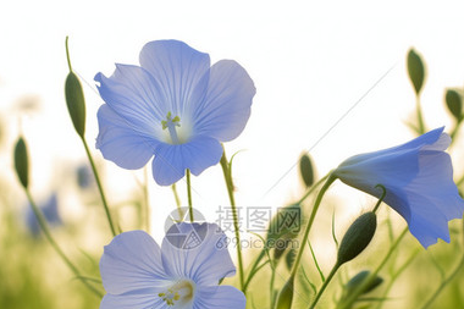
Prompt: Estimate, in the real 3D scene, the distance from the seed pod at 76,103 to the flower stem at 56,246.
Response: Approximately 24mm.

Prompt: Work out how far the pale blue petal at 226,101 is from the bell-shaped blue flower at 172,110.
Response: Estimated: 14mm.

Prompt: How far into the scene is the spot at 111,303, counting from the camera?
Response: Roughly 133mm.

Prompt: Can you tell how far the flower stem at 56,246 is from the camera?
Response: The flower stem at 56,246 sits about 149mm away.

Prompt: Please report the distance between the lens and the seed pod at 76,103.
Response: 145mm from the camera.

